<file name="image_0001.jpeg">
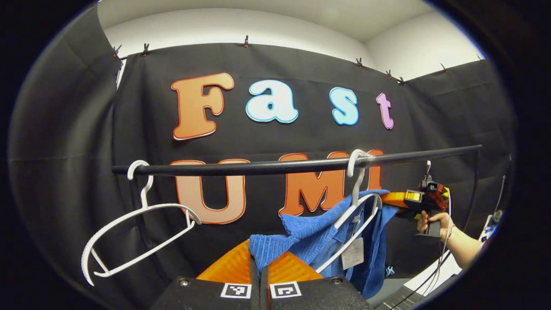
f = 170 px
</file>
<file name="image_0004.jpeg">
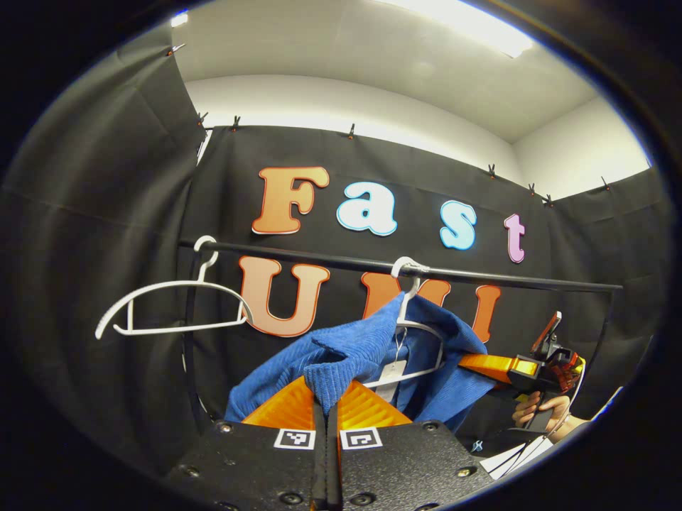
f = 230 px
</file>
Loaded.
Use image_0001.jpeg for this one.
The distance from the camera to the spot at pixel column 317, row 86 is 76.2 cm.
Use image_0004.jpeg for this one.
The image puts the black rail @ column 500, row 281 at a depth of 26.1 cm.
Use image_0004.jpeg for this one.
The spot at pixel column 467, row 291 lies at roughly 82.8 cm from the camera.
